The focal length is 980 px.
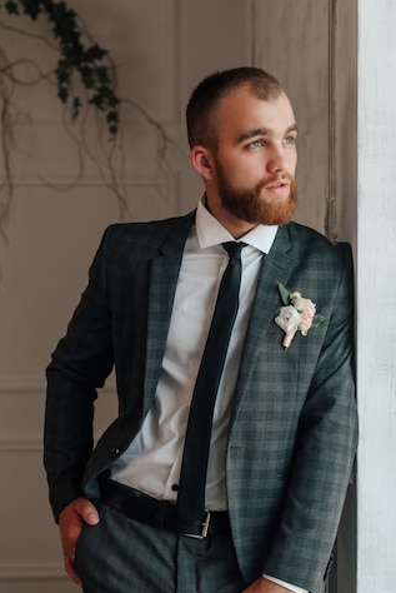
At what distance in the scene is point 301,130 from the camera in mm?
2248

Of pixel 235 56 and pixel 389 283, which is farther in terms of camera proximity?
pixel 235 56

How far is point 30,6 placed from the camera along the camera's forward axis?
333 cm

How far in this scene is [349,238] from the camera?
171 cm

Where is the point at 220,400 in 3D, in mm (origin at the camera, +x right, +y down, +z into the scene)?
(38, 177, 1650)

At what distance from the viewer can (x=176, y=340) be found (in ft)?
5.55

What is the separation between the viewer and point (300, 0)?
87.7 inches

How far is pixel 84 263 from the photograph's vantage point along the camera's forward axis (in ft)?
11.3

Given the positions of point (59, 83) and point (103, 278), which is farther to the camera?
point (59, 83)

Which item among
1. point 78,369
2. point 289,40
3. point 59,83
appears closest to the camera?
point 78,369

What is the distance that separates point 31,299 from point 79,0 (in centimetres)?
106

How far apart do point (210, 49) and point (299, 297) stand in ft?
6.76

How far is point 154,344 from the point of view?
1.66 metres

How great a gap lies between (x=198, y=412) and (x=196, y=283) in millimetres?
231

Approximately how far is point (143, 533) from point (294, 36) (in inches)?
49.2

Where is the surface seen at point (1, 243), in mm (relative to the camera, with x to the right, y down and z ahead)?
(-696, -189, 3454)

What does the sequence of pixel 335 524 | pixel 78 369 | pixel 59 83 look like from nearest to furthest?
pixel 335 524, pixel 78 369, pixel 59 83

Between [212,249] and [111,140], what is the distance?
1842mm

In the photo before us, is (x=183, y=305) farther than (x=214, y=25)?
No

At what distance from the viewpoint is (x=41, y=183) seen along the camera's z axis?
3.45m

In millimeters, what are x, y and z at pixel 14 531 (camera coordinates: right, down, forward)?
(-661, 844, 3493)

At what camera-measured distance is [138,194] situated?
11.4ft

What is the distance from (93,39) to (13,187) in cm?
59
